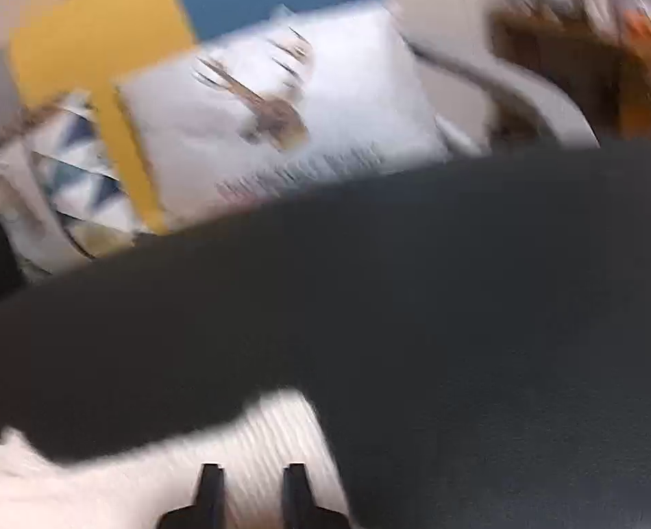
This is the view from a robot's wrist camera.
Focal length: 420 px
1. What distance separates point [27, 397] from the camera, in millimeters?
224 mm
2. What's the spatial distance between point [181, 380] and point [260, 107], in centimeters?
55.1 cm
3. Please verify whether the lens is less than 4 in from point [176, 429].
no
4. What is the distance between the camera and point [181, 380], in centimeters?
20.3 cm
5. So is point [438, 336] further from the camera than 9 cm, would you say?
yes
